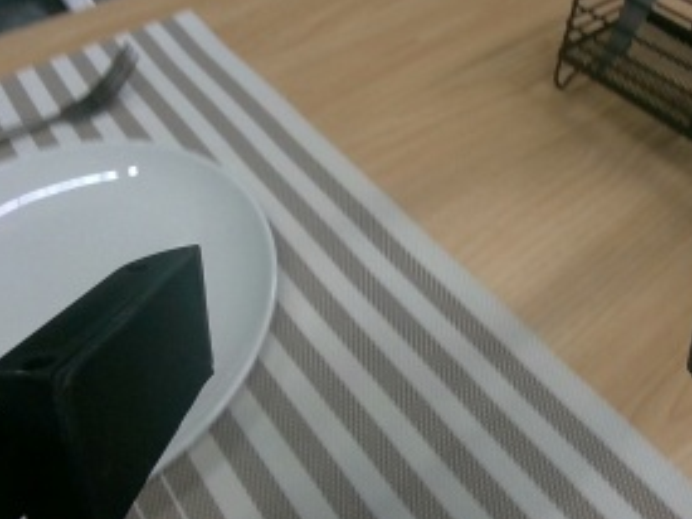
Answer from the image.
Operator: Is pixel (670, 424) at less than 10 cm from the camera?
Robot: No
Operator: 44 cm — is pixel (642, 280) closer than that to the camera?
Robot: Yes
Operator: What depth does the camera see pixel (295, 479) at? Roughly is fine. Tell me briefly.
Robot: Close to 22 cm.
